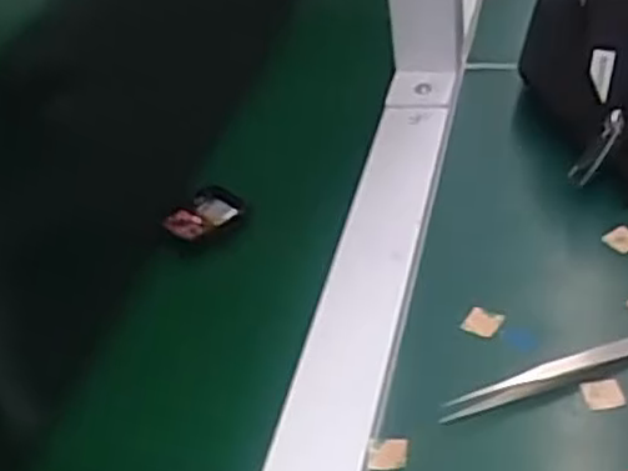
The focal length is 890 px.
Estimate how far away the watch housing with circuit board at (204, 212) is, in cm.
47.6
